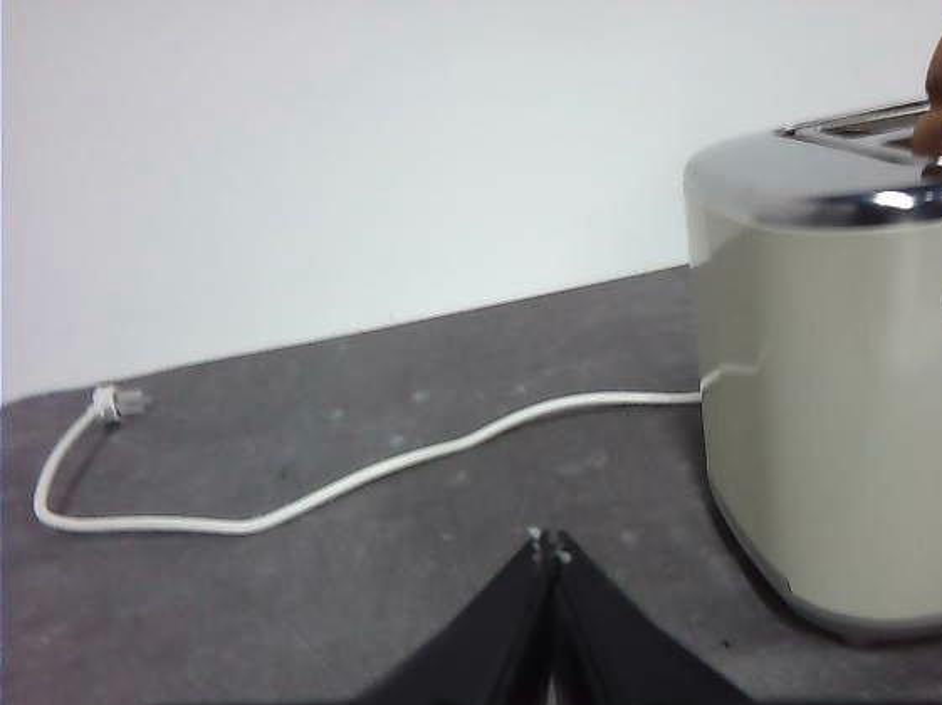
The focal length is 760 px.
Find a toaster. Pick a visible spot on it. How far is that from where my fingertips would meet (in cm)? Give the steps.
Where the fingertips would meet: at (549, 557), depth ≈ 13.3 cm
Toaster: at (885, 289), depth ≈ 22.4 cm
Forward = object depth - fingertip depth = 22.4 - 13.3 = 9.1 cm
Right of the fingertips ≈ 9.8 cm
Down from the fingertips ≈ -6.0 cm
Distance = sqrt(forward^2 + right^2 + down^2) = sqrt(9.1^2 + 9.8^2 + (-6.0)^2) = 14.7 cm
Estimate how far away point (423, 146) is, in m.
0.71
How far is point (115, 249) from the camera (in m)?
0.71
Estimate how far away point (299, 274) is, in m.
0.74
